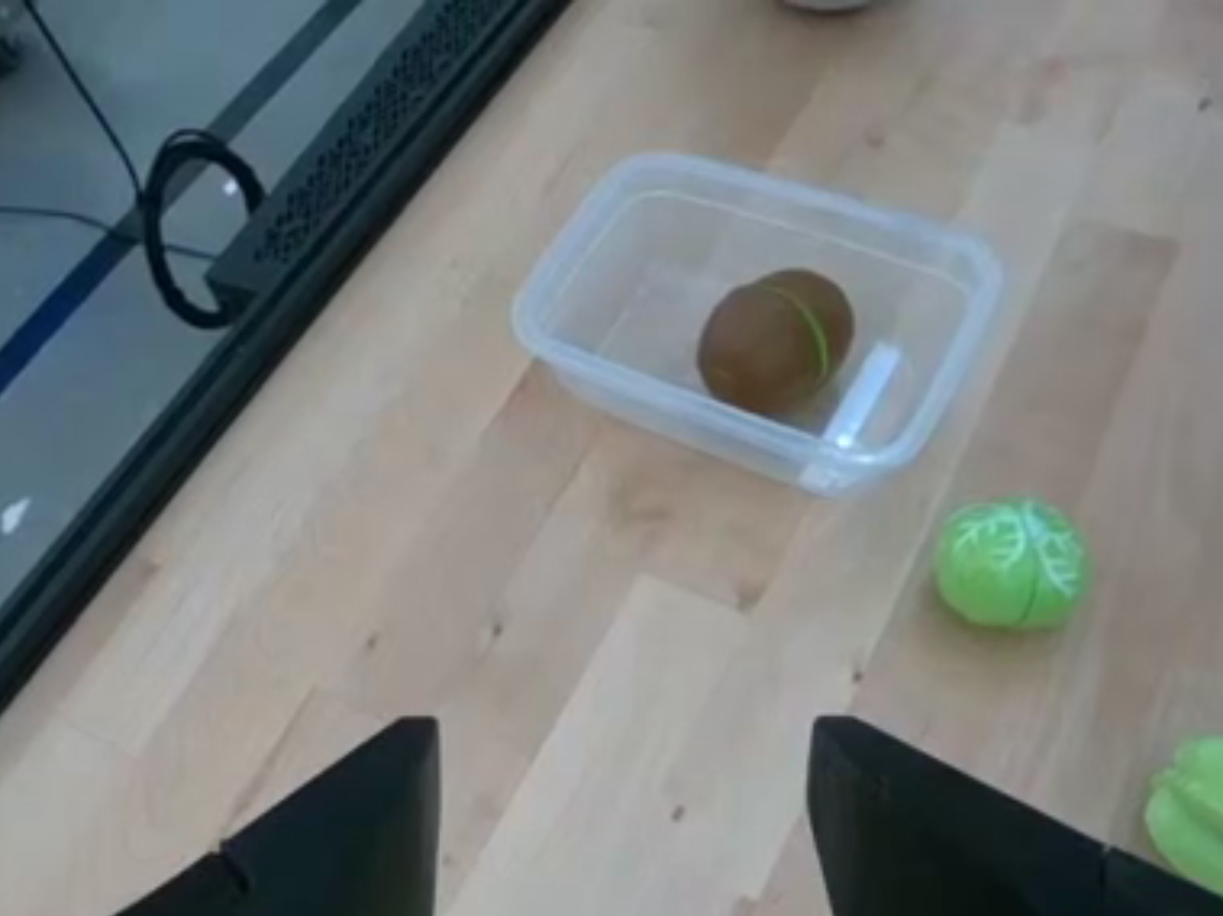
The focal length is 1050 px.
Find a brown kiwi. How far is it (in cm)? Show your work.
Location: (776, 337)
Endpoints: (730, 295), (821, 387)
Size in pixels = sqrt((821 - 730)^2 + (387 - 295)^2) = 129 px
Physical size: about 5.1 cm
Depth = focal length * physical size / size in pixels = 1050 * 5.1 / 129 = 41.5 cm
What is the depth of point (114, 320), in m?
1.700
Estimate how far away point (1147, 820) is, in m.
0.329
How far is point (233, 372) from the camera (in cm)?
47.5
